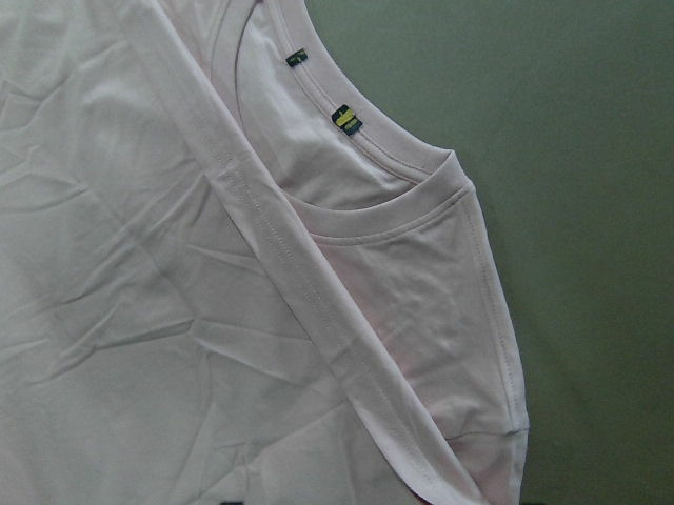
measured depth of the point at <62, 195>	32.4 centimetres
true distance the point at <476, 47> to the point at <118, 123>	22.7 centimetres
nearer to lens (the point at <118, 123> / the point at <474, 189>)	the point at <474, 189>
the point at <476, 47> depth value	27.0 centimetres
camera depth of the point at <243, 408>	29.3 centimetres
